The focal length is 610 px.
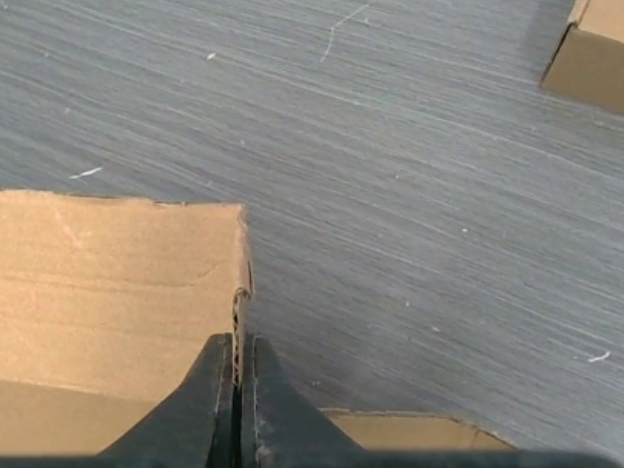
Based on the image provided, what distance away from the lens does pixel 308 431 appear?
8.5 centimetres

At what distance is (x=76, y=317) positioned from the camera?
158 millimetres

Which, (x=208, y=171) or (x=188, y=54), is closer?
(x=208, y=171)

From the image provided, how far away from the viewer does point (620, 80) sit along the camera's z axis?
0.373m

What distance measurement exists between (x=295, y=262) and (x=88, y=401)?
0.230 m

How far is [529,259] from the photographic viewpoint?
0.369 m

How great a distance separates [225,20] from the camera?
447 mm

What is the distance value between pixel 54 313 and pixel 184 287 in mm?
37

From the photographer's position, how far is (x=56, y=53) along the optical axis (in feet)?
1.478

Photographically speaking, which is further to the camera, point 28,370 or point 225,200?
point 225,200

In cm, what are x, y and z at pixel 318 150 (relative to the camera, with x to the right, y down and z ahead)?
(0.3, -5.5, 40.5)

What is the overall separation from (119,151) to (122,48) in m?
0.086

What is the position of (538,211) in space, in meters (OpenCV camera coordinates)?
(0.134, -0.013, 0.379)

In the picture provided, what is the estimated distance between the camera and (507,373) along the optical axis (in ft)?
1.140

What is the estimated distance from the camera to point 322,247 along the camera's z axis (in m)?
0.381

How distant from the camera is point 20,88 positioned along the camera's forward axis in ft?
1.452

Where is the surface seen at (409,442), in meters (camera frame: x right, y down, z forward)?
(0.054, 0.117, 0.339)

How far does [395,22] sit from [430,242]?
0.532 ft

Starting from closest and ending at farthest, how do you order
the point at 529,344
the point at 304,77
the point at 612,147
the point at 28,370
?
the point at 28,370
the point at 529,344
the point at 612,147
the point at 304,77

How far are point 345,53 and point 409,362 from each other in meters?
0.215

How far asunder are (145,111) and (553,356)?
0.306 meters

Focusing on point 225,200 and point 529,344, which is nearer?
point 529,344

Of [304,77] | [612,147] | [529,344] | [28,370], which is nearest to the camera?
[28,370]
